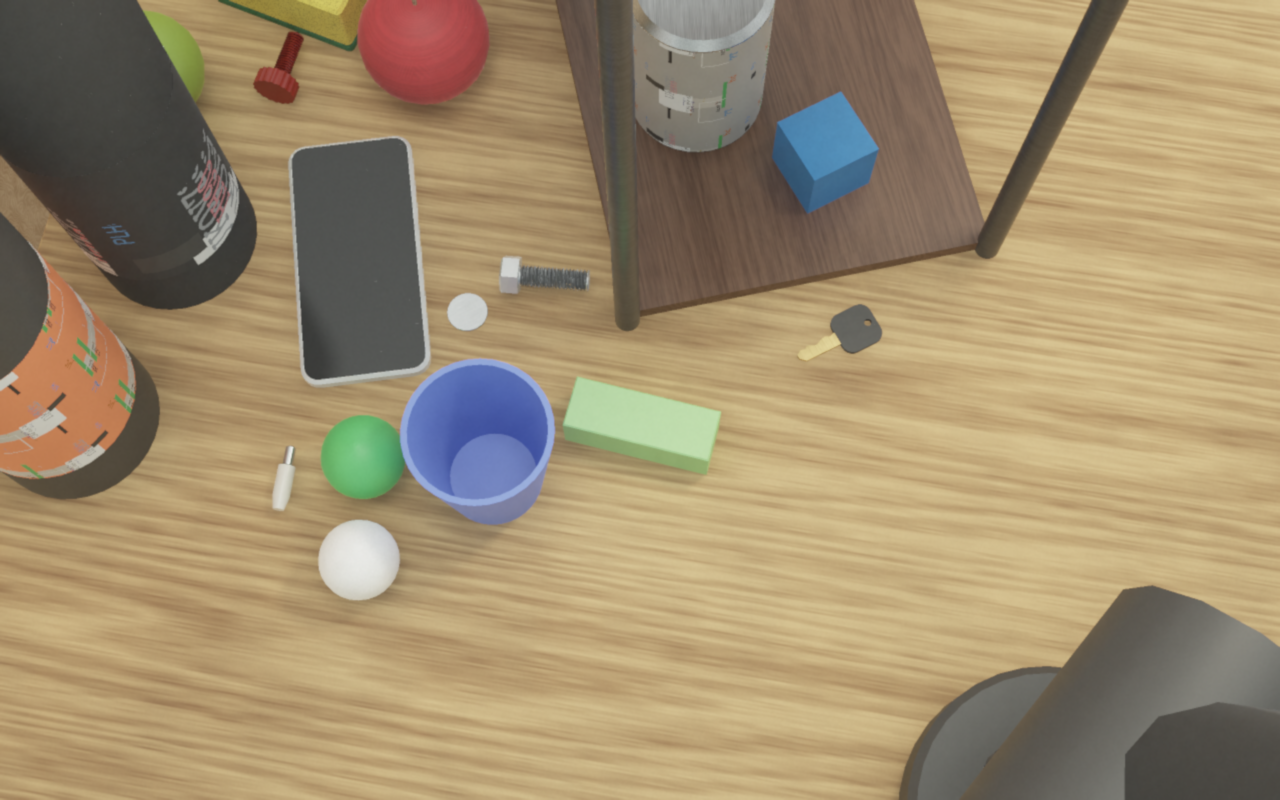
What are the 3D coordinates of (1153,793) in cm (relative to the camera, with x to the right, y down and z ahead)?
(17.2, 13.2, 50.3)

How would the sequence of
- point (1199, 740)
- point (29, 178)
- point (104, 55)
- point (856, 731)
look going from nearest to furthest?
point (1199, 740) → point (104, 55) → point (29, 178) → point (856, 731)

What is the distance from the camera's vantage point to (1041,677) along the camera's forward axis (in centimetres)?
71.2

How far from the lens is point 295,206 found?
0.82 metres

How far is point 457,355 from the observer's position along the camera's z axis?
31.69 inches

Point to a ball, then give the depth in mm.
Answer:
(358,560), 729 mm

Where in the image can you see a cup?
(479,439)

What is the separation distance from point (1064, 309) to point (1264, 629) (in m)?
0.19

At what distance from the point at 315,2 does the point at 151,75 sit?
194 millimetres

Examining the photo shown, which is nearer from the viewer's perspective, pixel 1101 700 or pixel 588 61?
pixel 1101 700

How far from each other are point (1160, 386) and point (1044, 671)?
17.9 centimetres

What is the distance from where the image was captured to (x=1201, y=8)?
0.87 metres

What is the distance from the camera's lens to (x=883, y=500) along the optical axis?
77.7 centimetres

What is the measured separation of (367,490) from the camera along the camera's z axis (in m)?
0.75

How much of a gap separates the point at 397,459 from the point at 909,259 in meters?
0.29

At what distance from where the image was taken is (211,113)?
0.85 metres

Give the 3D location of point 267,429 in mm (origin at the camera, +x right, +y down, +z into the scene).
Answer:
(-196, 16, 792)

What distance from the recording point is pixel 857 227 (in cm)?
81.7

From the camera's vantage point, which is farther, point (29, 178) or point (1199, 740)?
point (29, 178)
